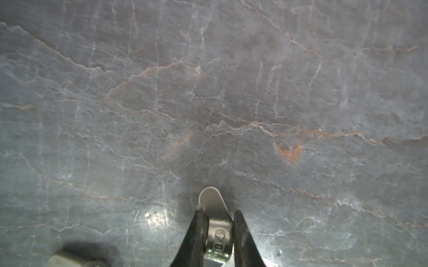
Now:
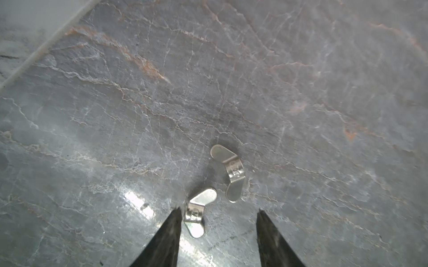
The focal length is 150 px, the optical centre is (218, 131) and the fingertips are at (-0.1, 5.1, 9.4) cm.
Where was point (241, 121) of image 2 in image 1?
[86, 201]
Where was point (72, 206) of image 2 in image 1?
out of view
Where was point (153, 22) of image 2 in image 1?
out of view
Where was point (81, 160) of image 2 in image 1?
out of view
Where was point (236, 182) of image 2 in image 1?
out of view
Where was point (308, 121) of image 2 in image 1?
[204, 158]
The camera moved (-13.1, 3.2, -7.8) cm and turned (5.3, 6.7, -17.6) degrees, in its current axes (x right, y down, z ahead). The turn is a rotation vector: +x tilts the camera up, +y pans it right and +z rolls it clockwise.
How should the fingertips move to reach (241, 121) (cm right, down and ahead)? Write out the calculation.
Match in image 1: (86, 201)
Lens distortion: small
With the camera's turn undone = (86, 201) rotated by (-5.3, -6.7, 17.6) degrees = (24, 174)
Shift in x = 24 - 241 = -217 px
Pixels from centre = 24 - 218 = -194 px
Depth = (focal length · move right - pixels from centre · move ahead) / shift = (150 · (-13.1) - (-194) · (-7.8)) / (-217) = (-1965 - 1513.2) / (-217) = -3478.2 / (-217) = 16.0 cm
Right of the camera = (x - centre x) · depth / focal length = (241 - 218) · 16.0 / 150 = 2.5 cm
Down from the camera = (y - centre y) · depth / focal length = (121 - 131) · 16.0 / 150 = -1.1 cm
Offset = (right, down, depth) - fingertips = (2.5, -1.1, 16.0) - (-0.1, 5.1, 9.4) = (2.6, -6.2, 6.6) cm
Between the fingers? no
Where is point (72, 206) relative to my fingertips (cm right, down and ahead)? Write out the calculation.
Match in image 1: out of view, so can't triangulate
Depth by eye ≈ 13.8 cm
Right of the camera ≈ -13.6 cm
Down from the camera ≈ 6.5 cm
Offset = (right, down, depth) - fingertips = (-13.6, 6.5, 13.8) - (-0.1, 5.1, 9.4) = (-13.5, 1.4, 4.4) cm
Between the fingers? no
